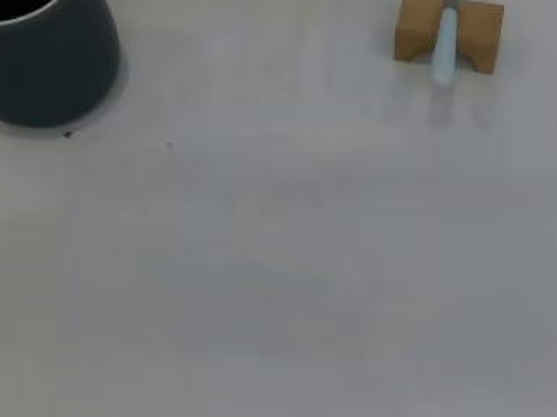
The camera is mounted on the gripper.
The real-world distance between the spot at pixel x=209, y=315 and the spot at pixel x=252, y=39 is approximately 0.18 m.
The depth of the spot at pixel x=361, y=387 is 0.48 m.
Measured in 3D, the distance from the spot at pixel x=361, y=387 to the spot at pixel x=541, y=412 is 0.09 m.
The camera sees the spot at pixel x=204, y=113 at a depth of 0.56 m.
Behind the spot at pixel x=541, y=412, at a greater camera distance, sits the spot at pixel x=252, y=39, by 0.12 m.
